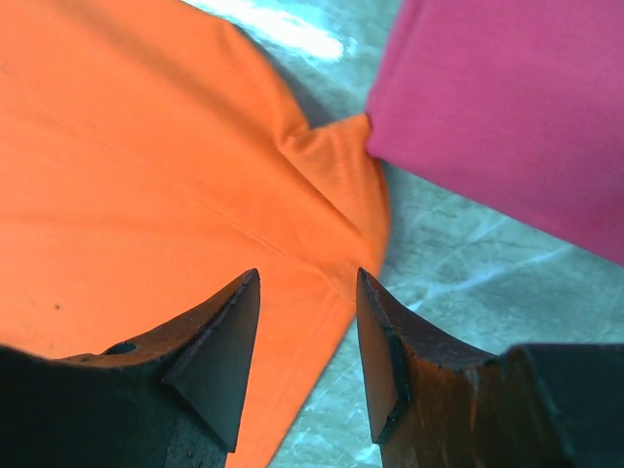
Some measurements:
[request] Which way is the orange cloth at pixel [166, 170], left or right of the gripper jaws?
[reply] My answer: left.
[request] Would the gripper still be short of the orange cloth after advancing 3.9 cm in the direction it points? Reply YES or NO.
[reply] YES.
